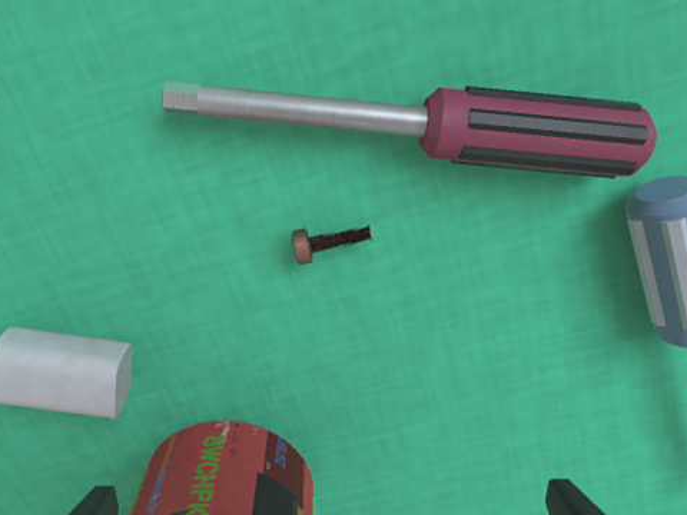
Query: For my depth test, please say which of the charger at (49, 371) and the screwdriver at (458, 125) is the farther object.
Result: The charger
Query: What's the z-distance of the bolt at (325, 242) from the camera?
Result: 18.3 cm
Query: How far are the screwdriver at (458, 125) and the charger at (49, 371) from each other?
Result: 14.8 cm
